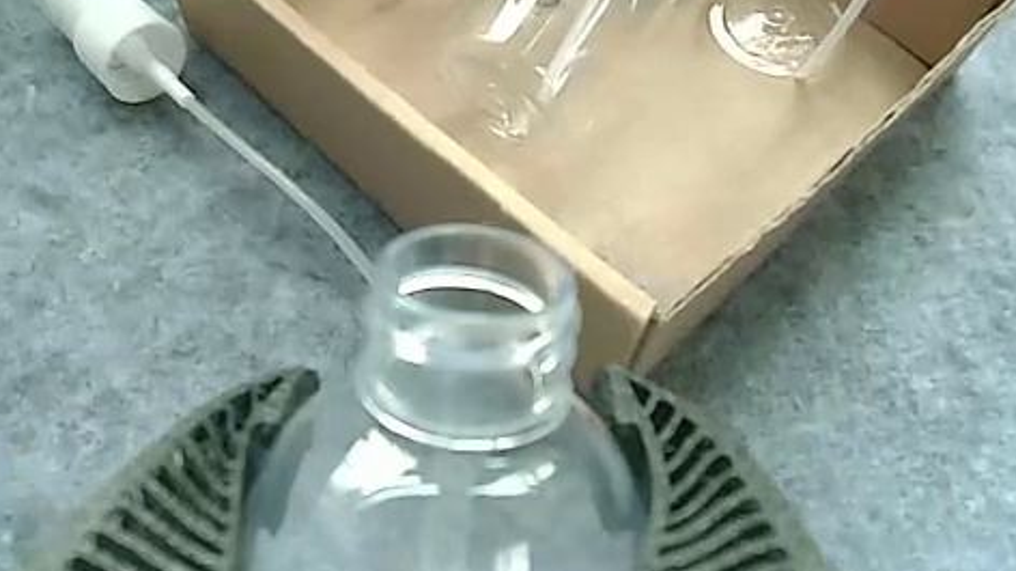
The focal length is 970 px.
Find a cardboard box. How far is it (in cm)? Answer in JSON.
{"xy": [707, 158], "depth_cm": 24.6}
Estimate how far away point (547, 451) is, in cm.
10.4
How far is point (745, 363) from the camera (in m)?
0.22
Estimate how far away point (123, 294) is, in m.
0.22
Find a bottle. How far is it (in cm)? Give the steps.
Position in the image: (444, 509)
Endpoints: (259, 475), (629, 475)
Span in the image = 629 - 259 = 370 px
True span ≈ 4.1 cm
Depth = focal length × true span / span in the image = 970 × 4.1 / 370 = 10.7 cm
